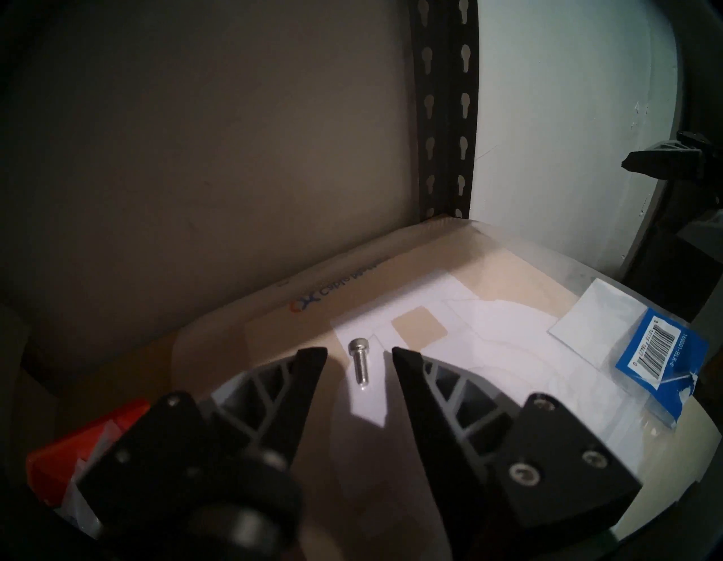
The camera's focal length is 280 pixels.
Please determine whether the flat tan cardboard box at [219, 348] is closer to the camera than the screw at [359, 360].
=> no
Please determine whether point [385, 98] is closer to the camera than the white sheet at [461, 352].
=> no
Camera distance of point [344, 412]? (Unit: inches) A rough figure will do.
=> 5
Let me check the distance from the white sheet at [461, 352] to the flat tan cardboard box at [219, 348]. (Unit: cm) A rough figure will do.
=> 14
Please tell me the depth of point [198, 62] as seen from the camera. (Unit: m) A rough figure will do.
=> 0.15
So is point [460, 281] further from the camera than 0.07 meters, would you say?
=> yes
